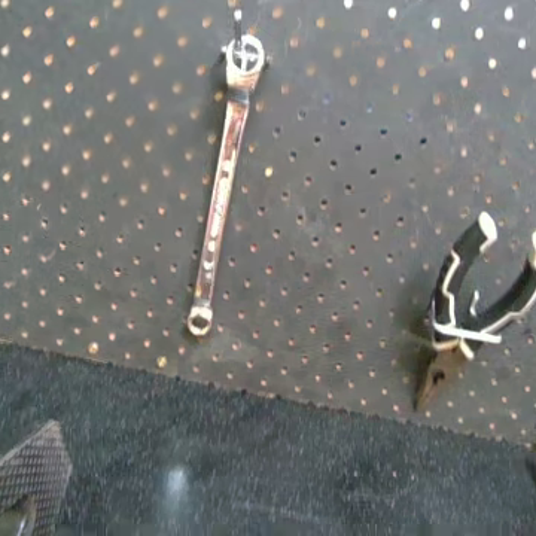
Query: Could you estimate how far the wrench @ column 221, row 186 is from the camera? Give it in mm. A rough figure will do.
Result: 312
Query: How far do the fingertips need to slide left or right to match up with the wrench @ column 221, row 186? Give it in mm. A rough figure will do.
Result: 58 to the left
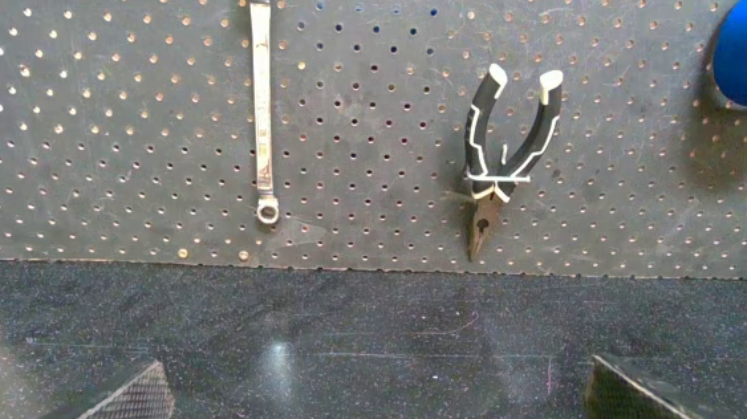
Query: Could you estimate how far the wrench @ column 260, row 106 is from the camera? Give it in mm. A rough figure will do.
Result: 317
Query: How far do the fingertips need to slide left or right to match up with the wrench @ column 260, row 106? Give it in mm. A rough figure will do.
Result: 94 to the left
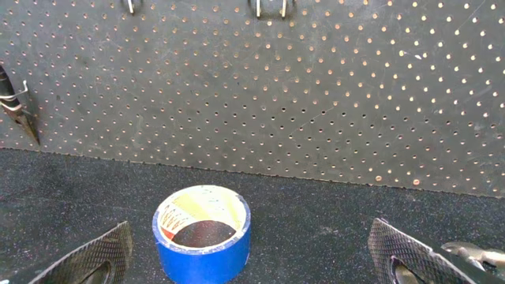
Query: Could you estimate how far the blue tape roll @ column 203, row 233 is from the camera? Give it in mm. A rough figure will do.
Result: 280
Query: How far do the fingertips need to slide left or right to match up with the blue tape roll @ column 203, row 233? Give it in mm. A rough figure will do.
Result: 55 to the left
